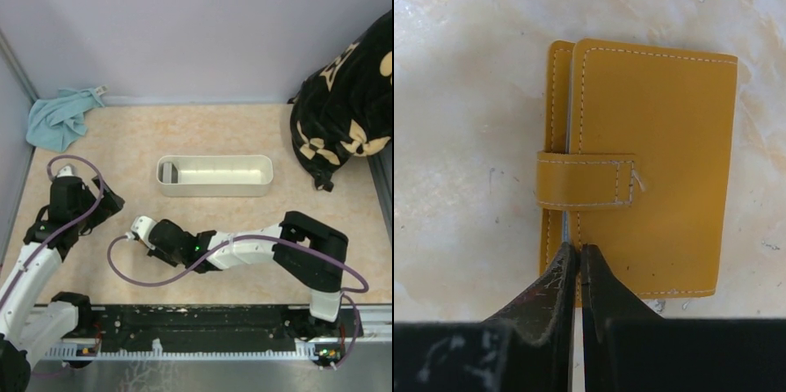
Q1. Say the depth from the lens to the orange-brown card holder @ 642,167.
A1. approximately 15.0 cm

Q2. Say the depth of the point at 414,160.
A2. approximately 15.4 cm

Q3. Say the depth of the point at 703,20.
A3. approximately 17.1 cm

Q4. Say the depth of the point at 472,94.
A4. approximately 15.6 cm

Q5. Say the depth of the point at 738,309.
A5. approximately 18.7 cm

